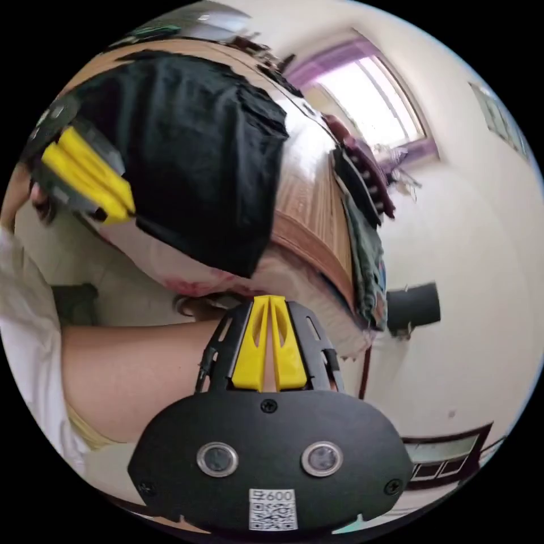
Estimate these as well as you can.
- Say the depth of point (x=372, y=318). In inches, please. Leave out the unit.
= 17.5
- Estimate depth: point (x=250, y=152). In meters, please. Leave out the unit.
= 0.279
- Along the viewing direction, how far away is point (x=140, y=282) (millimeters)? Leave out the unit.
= 644
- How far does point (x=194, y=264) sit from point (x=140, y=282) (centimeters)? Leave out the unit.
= 63.9
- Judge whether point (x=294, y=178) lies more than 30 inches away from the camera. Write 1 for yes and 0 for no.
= 0
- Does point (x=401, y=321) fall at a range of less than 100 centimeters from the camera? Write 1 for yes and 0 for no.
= 0
